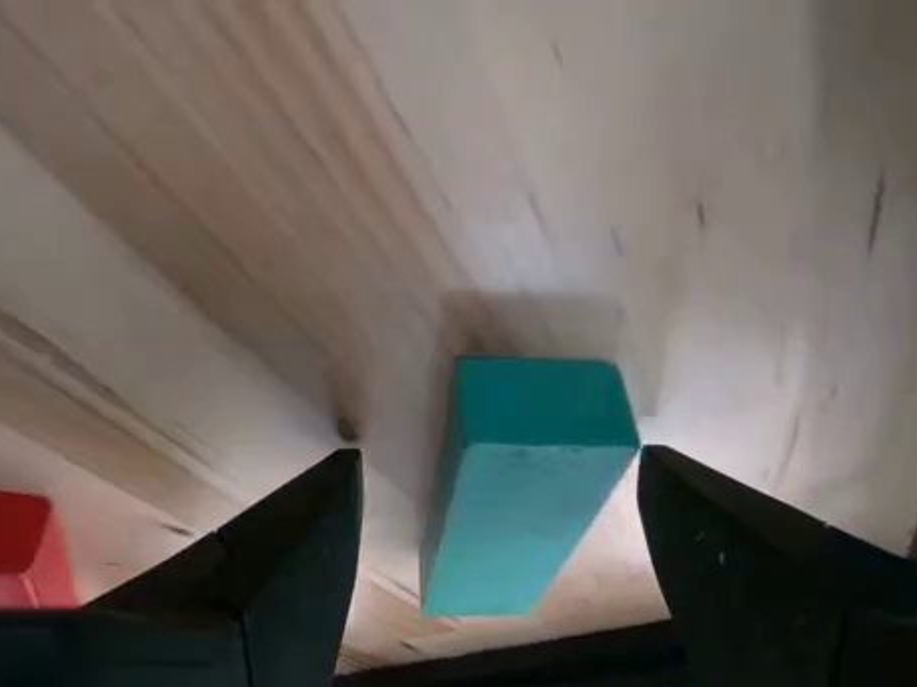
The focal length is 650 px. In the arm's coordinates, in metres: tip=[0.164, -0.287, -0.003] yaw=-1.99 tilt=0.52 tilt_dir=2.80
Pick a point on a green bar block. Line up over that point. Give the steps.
Green bar block: at (525, 477)
Where the gripper would land: (509, 472)
Offset right in the image ≈ 0.001 m
Offset up in the image ≈ 0.016 m
Image right, in the arm's axes = (cos(yaw), sin(yaw)) = (cos(-1.99), sin(-1.99)) = (-0.407, -0.913)
Image up, in the arm's axes = (-sin(yaw), cos(yaw)) = (0.913, -0.407)
Move = offset right × image right + offset up × image up = 0.001 × (-0.407, -0.913) + 0.016 × (0.913, -0.407) = (0.014, -0.007) m
Target = tip + move = (0.164, -0.287) + (0.014, -0.007) = (0.178, -0.294) m
Distance to move = √(0.014² + (-0.007)²) = 0.016 m
Lined up before moving (within 0.02 m)? 0.016 < 0.02, so yes
